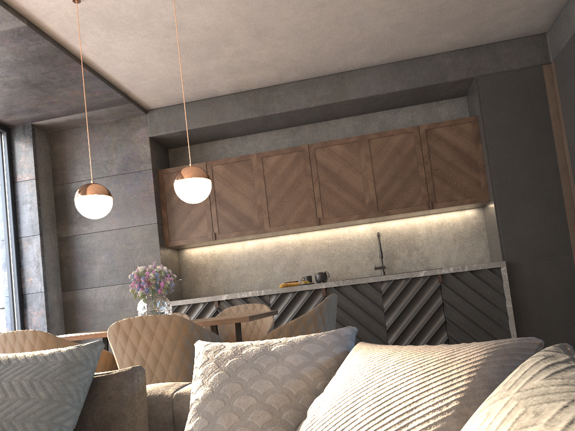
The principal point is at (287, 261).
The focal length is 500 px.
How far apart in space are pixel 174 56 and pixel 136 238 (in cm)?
195

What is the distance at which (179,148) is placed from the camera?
583cm

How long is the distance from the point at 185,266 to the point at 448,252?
2.93 m

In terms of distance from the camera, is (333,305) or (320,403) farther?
(333,305)

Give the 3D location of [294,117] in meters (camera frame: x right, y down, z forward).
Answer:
(0.08, -1.54, 5.31)

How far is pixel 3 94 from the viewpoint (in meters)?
4.57

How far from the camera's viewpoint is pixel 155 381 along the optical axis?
2.32m

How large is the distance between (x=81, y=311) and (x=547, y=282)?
472 centimetres

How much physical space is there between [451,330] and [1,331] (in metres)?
4.36

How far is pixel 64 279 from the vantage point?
216 inches

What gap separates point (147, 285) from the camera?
10.1 ft

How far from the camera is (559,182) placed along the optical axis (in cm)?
458

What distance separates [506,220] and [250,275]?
2.69m

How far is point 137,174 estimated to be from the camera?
17.7ft

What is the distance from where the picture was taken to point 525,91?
468 centimetres

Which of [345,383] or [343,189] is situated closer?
[345,383]

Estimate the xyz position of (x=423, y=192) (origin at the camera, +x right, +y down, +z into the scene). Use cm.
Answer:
(136, -68, 495)

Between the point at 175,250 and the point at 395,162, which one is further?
the point at 175,250

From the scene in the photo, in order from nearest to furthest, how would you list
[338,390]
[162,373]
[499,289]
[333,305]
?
1. [338,390]
2. [162,373]
3. [333,305]
4. [499,289]

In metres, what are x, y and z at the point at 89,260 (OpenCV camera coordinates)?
(-2.17, 0.00, 5.43)

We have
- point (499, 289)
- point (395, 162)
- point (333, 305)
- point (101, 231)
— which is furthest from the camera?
point (101, 231)

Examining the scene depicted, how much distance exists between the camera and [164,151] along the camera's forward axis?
575cm

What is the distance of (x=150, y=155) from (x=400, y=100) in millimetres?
2714
